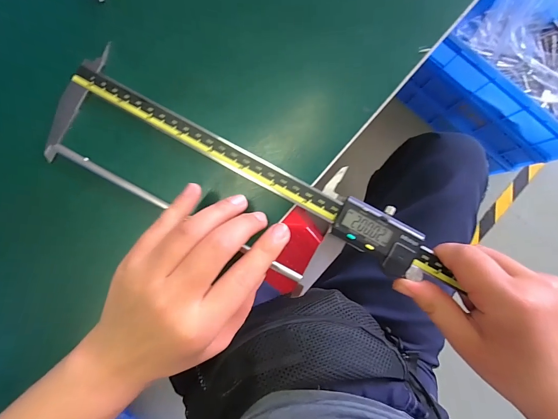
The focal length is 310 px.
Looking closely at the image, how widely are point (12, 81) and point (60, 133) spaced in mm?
159

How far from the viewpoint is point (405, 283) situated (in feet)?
0.681

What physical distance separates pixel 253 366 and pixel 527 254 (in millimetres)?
1295

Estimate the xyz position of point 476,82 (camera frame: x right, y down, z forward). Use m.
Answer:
(0.434, -0.279, 0.677)

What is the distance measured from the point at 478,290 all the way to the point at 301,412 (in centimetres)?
19.3

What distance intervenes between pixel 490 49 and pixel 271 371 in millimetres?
782

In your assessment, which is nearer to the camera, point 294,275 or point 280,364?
point 294,275

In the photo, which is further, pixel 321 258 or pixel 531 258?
pixel 531 258

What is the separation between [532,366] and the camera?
0.566 feet

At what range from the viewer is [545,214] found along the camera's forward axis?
43.71 inches

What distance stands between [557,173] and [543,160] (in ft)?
1.542

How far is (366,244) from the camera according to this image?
0.207 metres

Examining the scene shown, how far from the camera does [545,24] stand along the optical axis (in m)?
0.682

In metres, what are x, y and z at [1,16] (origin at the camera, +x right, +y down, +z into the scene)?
(-0.250, -0.174, 0.277)

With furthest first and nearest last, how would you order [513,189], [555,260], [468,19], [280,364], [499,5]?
[555,260] > [513,189] > [468,19] > [499,5] > [280,364]

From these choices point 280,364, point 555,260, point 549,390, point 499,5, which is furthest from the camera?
point 555,260

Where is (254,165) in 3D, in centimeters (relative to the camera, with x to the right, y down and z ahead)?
(-1.8, -3.2, 22.1)

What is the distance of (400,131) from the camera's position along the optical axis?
935 millimetres

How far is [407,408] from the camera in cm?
30.5

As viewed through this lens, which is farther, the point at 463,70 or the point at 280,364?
the point at 463,70

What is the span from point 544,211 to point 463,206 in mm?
989

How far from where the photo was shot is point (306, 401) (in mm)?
287

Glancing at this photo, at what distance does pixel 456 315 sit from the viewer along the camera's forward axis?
197 mm
